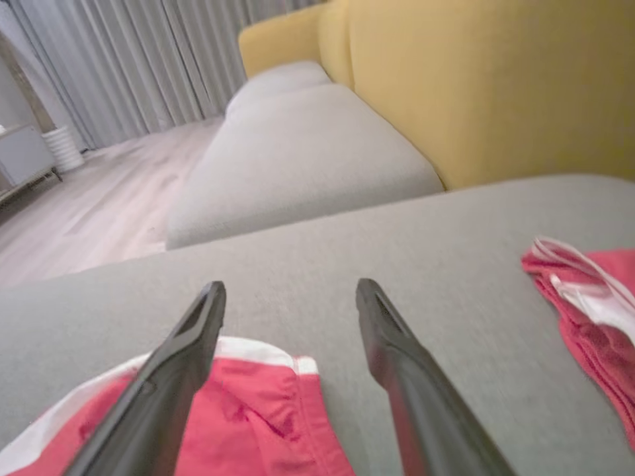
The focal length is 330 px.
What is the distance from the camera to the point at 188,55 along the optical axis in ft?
10.565

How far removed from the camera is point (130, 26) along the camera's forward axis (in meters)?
3.027

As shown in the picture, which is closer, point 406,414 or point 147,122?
point 406,414

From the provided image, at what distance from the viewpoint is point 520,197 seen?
426 mm

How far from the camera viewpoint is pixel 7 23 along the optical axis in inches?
107.54

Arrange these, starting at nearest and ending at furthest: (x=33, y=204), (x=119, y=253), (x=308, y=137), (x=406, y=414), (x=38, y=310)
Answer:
(x=406, y=414)
(x=38, y=310)
(x=308, y=137)
(x=119, y=253)
(x=33, y=204)

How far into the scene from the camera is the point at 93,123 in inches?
133.23

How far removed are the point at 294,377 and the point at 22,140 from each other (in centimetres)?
312.3

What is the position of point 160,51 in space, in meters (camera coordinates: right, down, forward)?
(-1.532, -1.820, 3.170)

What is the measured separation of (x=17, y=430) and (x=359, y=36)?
141.0 centimetres

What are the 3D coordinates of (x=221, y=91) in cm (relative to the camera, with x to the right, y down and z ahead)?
(-99.2, -151.4, 342.0)

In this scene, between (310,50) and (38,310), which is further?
(310,50)

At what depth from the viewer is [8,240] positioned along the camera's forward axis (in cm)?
173.1

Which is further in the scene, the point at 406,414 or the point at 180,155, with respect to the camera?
the point at 180,155

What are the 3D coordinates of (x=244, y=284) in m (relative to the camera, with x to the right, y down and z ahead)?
(-0.080, 0.051, 0.350)

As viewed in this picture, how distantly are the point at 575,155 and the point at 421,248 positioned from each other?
0.368m

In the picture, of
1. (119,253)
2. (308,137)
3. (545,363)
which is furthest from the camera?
(119,253)

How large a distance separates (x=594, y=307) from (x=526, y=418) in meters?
0.091

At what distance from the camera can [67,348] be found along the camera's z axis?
12.42 inches

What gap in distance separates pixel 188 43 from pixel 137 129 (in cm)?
103.3

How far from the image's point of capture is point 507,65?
19.24 inches

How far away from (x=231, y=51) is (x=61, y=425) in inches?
144.99

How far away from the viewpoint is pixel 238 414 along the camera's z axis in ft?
0.629
